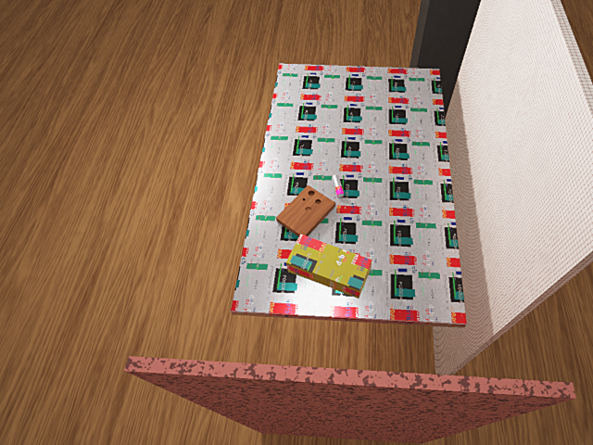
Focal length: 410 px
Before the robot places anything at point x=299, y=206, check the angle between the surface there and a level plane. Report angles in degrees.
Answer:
0
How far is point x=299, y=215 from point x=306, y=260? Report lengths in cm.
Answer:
16.5
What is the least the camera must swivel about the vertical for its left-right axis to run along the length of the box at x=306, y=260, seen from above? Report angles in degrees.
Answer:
25
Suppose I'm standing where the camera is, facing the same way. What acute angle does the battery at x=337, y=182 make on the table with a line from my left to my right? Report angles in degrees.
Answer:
80
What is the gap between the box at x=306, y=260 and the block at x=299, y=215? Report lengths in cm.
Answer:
1.2
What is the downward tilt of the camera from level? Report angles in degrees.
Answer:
59
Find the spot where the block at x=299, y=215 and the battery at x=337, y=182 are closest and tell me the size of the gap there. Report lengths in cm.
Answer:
2.6
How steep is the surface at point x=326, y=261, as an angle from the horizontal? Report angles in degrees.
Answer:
0
